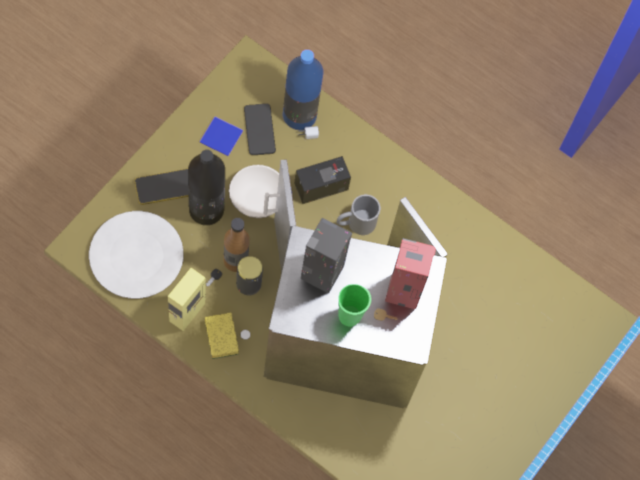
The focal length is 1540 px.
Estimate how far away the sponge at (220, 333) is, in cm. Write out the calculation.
Physical span ≈ 10.1 cm
Edge pixels: (217, 315), (225, 356)
Apparent span = √((225 − 217)² + (356 − 315)²) = 42 px
Depth = focal length × physical span ÷ apparent span = 1540 × 10.1 ÷ 42 = 370.3 cm
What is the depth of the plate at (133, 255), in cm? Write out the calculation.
Physical span ≈ 22.2 cm
Edge pixels: (90, 255), (182, 255)
Apparent span = 182 − 90 = 92 px
Depth = focal length × physical span ÷ apparent span = 1540 × 22.2 ÷ 92 = 371.6 cm
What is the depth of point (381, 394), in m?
3.586
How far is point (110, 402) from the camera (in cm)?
430.1
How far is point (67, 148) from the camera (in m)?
4.587
